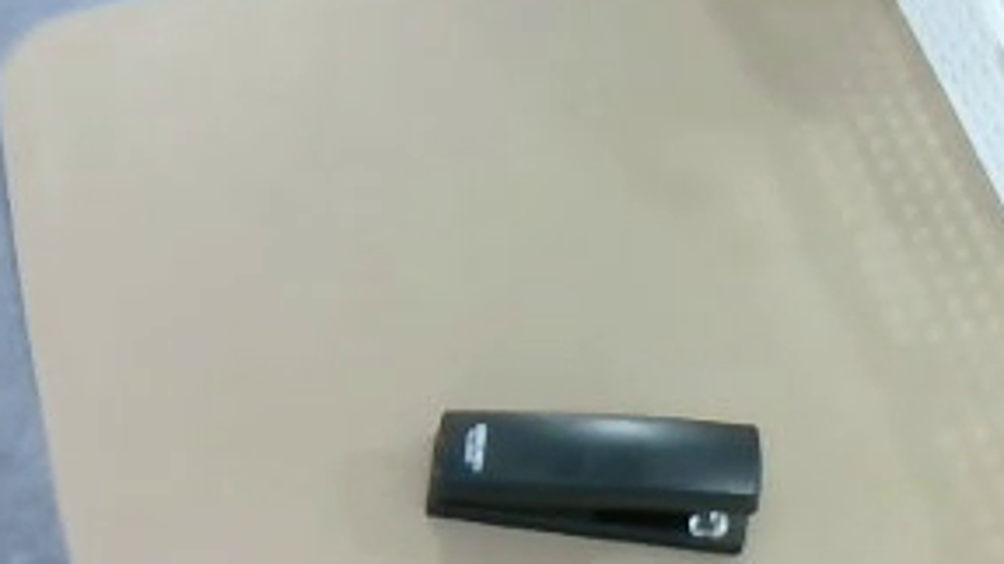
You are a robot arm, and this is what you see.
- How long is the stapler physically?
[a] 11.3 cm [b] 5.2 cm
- a
